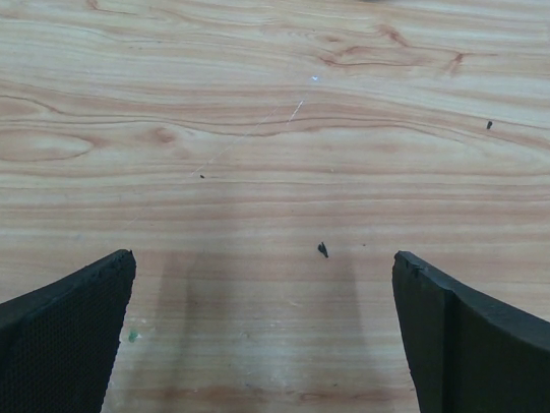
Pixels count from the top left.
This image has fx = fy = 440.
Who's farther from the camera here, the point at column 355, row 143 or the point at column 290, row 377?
point at column 355, row 143
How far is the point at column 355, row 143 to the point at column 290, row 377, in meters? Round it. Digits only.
0.11
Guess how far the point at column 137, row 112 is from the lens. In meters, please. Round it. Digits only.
0.20
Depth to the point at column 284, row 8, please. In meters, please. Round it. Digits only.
0.24
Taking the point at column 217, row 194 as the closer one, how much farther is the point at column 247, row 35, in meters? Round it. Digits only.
0.03
